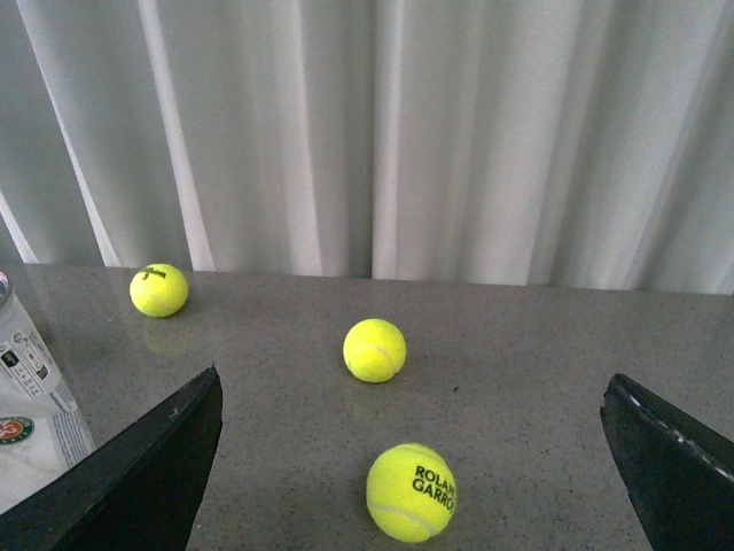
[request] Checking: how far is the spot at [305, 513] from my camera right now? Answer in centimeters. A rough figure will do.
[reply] 37cm
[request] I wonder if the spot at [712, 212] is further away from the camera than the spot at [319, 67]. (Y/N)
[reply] Y
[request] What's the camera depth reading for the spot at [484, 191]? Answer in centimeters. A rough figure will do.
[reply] 64cm
